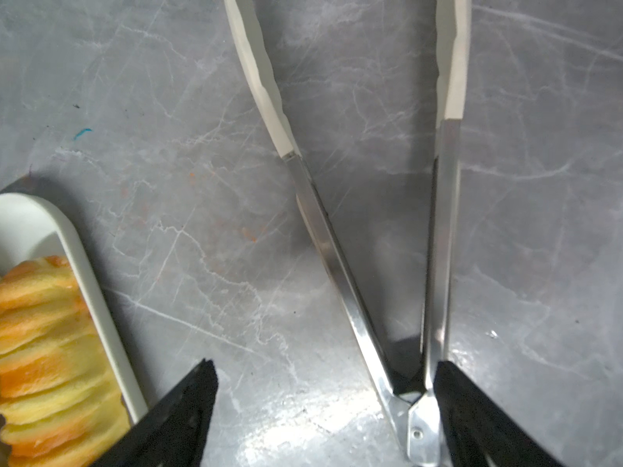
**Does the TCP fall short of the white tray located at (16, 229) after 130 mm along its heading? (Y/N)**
N.

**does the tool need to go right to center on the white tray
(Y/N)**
N.

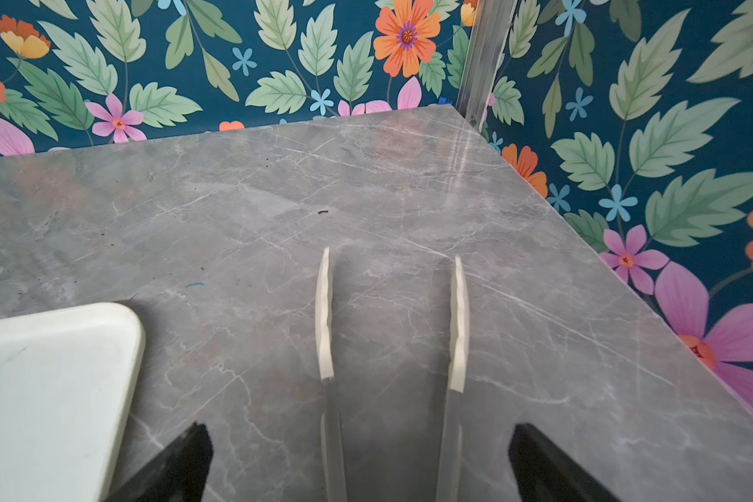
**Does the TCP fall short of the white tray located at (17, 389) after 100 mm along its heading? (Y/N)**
N.

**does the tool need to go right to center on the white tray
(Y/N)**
N.

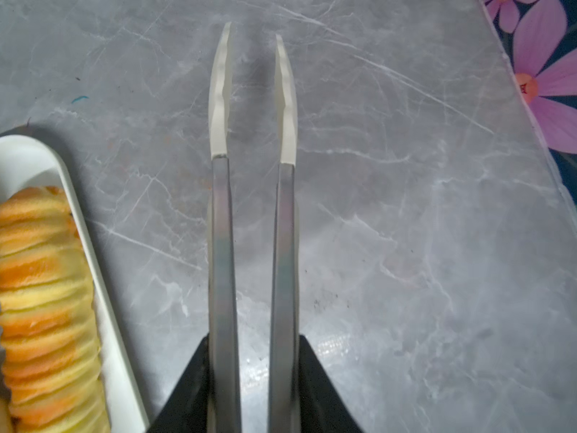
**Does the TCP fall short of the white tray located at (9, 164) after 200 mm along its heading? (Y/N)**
N.

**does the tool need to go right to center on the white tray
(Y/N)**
N.

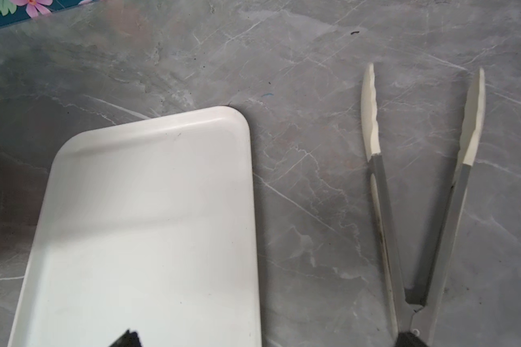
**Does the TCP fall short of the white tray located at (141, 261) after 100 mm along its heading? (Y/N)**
Y.

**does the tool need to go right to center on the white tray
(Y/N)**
N.

